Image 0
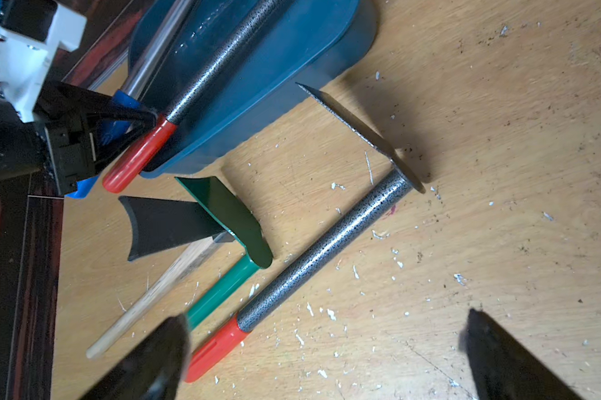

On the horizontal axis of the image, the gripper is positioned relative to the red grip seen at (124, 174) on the right.
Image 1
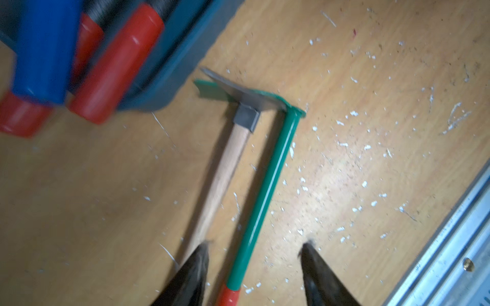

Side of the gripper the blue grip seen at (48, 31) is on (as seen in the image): left
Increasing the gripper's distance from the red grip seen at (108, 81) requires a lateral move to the right.
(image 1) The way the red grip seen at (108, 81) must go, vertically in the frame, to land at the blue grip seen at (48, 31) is up.
